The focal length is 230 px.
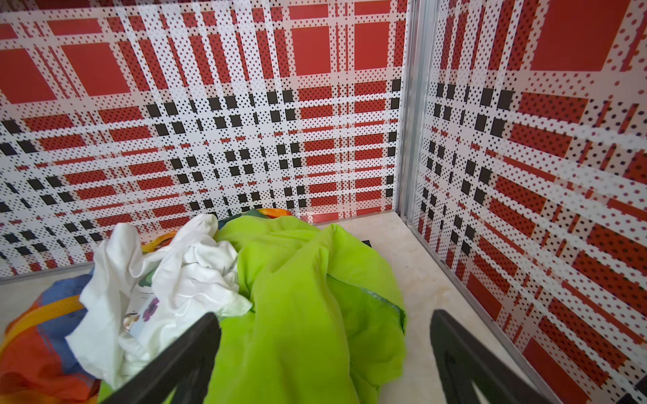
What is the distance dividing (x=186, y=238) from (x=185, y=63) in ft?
0.96

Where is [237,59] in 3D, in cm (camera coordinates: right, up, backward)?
(-16.1, 23.3, -40.8)

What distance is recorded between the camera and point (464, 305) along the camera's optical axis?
34.2 cm

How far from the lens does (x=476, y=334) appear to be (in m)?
0.30

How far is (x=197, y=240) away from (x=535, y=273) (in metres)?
0.44

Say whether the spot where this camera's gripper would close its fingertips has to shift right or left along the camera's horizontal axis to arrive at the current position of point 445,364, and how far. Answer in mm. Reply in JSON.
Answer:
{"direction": "right", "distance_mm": 44}

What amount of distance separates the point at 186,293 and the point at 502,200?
42.4cm

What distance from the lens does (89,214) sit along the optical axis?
1.614 feet

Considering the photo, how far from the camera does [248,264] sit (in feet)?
0.99

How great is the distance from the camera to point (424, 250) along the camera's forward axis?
0.44 metres

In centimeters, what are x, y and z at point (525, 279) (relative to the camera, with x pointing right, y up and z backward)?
(26.9, -10.5, -30.5)

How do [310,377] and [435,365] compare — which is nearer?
[310,377]

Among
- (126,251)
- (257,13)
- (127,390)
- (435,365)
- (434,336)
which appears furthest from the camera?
(257,13)

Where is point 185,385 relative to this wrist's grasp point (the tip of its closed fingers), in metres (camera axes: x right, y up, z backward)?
(-0.049, -0.013, 0.014)

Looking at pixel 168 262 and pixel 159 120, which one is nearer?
pixel 168 262

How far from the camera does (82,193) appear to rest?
0.47 meters

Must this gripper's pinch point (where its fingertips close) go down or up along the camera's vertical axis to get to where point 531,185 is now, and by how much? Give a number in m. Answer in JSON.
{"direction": "up", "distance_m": 0.064}

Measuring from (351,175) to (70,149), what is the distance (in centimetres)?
56.1

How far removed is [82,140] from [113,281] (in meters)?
0.32

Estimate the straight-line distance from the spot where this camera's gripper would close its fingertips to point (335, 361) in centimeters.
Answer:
14.5

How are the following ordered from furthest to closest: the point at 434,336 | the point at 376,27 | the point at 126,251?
the point at 376,27, the point at 126,251, the point at 434,336

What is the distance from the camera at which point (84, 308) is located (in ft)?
0.90

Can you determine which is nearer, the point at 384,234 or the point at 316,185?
the point at 384,234

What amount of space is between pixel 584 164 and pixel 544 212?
6.5 centimetres

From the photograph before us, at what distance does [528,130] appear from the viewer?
0.27m

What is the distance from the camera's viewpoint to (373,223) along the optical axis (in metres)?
0.53

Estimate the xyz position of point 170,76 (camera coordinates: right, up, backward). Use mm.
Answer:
(-279, 201, -402)
